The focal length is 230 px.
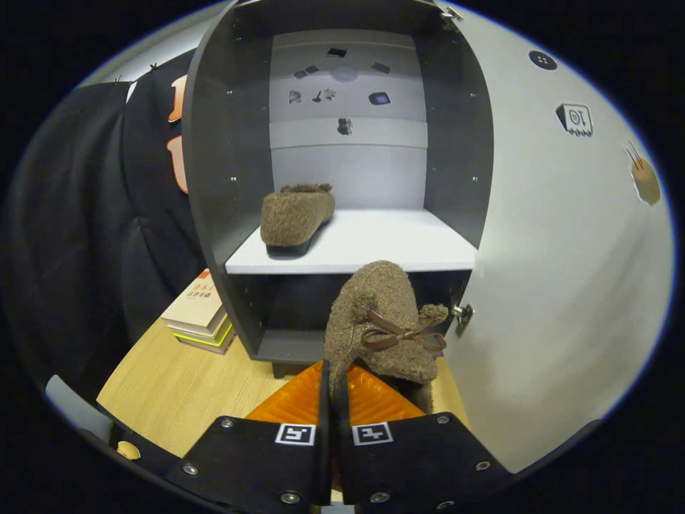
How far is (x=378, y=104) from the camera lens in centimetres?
41.4

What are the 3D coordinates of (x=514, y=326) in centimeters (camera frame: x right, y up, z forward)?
(18.2, -8.0, 18.6)

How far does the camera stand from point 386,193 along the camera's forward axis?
50.9cm

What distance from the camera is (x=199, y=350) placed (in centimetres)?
46.9

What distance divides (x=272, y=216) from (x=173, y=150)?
72.5 cm

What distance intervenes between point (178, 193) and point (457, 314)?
0.94 m

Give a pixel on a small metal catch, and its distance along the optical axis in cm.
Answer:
(462, 313), 30.0 cm

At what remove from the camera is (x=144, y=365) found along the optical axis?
386 millimetres

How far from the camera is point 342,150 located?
46.4cm

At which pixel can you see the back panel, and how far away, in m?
(348, 168), 0.481 m

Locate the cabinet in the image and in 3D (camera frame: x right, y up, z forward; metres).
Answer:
[225, 178], at (-0.155, 0.123, 0.272)

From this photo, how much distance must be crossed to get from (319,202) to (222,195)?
5.19 inches

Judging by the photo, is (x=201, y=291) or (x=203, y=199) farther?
(x=201, y=291)

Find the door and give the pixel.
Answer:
(554, 271)

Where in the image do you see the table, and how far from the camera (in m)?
[183, 389], 0.347 m

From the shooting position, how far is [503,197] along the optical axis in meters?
0.21

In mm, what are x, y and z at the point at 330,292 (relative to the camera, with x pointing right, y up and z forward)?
(-28, -91, 519)

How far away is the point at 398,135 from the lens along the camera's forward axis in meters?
0.44

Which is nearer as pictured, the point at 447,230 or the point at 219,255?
the point at 219,255

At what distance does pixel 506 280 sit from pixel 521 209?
3.52 inches

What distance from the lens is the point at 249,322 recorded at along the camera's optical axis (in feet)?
1.12

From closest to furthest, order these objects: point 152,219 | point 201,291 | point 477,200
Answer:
point 477,200
point 201,291
point 152,219
